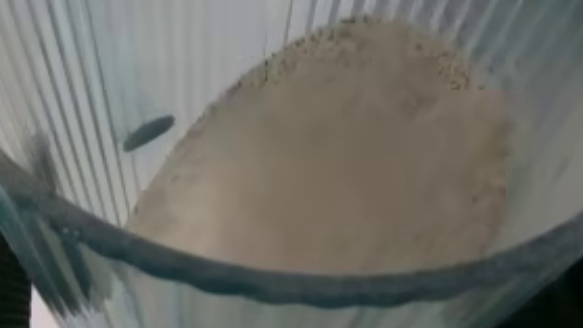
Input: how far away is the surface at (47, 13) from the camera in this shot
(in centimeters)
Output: 10.6cm.
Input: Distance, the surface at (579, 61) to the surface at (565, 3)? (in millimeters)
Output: 10mm.
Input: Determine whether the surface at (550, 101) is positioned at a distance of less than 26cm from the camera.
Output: Yep.
